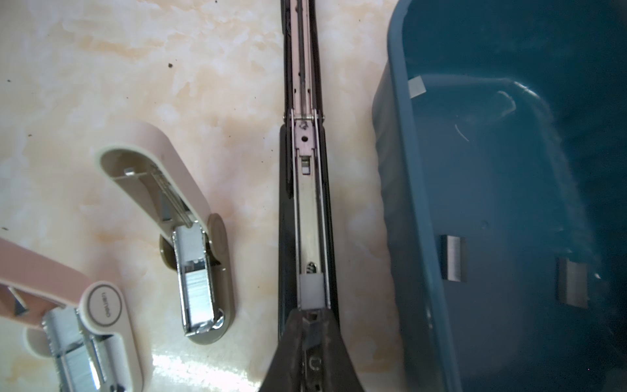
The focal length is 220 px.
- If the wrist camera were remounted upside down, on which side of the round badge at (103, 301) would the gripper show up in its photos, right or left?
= left
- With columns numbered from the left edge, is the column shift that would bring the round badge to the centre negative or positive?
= positive
